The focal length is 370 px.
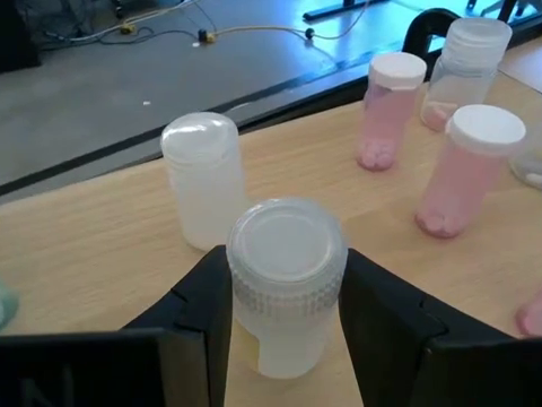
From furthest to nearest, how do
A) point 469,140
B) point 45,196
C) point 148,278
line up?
point 45,196
point 148,278
point 469,140

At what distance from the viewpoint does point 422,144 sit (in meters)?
0.236

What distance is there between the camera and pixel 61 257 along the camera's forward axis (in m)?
0.174

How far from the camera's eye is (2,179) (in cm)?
152.8

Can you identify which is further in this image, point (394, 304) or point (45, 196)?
point (45, 196)

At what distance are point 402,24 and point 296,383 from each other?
2.992 meters

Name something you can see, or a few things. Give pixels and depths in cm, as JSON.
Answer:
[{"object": "white bottle", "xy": [282, 284], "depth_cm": 8.6}]

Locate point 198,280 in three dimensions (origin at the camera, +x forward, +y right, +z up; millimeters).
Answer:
(83, -17, -18)

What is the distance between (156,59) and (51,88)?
635 millimetres

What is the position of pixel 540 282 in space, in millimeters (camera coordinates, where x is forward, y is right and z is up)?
(168, 121, -35)

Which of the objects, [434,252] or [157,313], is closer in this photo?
[157,313]

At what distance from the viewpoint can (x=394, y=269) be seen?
172 millimetres

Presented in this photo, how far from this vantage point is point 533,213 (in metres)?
0.196

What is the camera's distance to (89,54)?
2307mm

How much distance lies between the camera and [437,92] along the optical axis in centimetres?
23.4

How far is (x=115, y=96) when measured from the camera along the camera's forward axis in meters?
1.976

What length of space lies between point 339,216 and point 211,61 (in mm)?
2255

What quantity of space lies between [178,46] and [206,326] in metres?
2.602
